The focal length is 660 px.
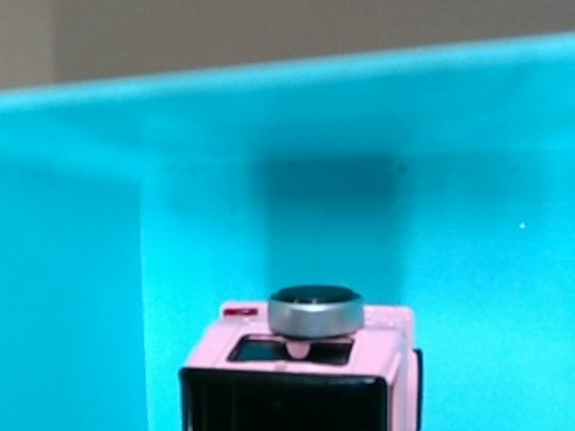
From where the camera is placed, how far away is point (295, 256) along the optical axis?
254 millimetres

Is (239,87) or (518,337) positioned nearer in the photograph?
(239,87)

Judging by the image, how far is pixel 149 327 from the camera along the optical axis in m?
0.275

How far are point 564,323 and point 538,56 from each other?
0.385ft

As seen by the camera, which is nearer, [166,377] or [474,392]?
[474,392]

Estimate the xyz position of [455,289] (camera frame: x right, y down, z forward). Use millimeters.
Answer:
(61, 27, 231)

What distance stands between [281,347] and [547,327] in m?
0.120

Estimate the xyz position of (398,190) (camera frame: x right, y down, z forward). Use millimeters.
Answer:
(41, -9, 239)

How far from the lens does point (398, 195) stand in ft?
0.784

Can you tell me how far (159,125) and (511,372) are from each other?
0.475 ft

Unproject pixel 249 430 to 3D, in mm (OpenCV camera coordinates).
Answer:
(-7, 43, 130)

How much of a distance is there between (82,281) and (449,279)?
13.3 cm

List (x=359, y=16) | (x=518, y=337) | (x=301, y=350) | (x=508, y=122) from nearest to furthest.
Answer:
1. (x=301, y=350)
2. (x=508, y=122)
3. (x=518, y=337)
4. (x=359, y=16)

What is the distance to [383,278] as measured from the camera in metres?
0.241

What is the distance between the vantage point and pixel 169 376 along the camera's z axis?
0.272 metres

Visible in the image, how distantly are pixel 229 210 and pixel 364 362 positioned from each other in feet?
0.466

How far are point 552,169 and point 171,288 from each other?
15.5 centimetres

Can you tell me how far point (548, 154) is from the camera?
0.219m

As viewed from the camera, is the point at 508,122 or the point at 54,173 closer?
the point at 508,122

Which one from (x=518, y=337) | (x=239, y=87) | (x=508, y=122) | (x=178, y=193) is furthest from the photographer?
(x=178, y=193)

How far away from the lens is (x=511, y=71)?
0.143 metres

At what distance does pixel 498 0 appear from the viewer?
229mm

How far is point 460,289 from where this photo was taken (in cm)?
23.0
